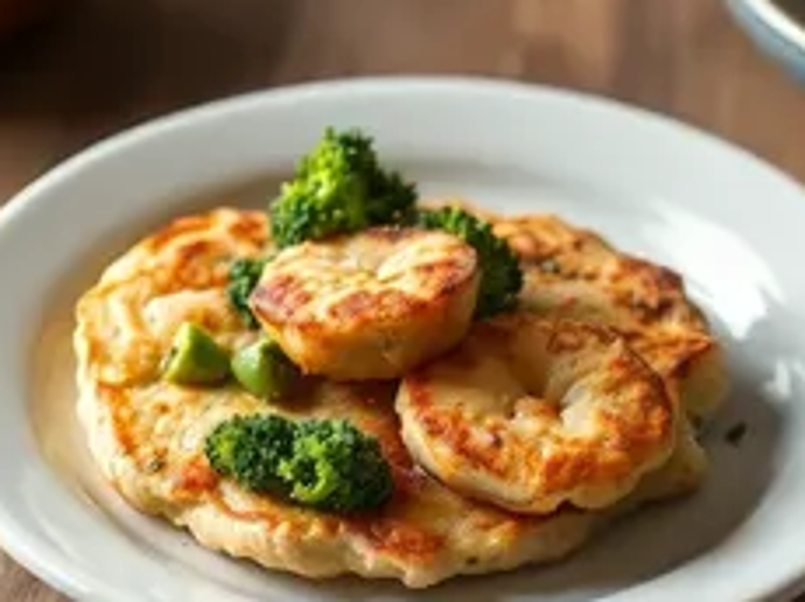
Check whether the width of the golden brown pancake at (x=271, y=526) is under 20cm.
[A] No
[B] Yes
[B]
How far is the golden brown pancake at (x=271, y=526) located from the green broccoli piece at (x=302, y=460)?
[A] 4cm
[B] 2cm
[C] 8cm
[B]
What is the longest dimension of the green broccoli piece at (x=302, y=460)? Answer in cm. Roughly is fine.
5cm
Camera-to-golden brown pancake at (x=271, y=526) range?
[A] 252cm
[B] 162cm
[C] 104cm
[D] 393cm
[C]
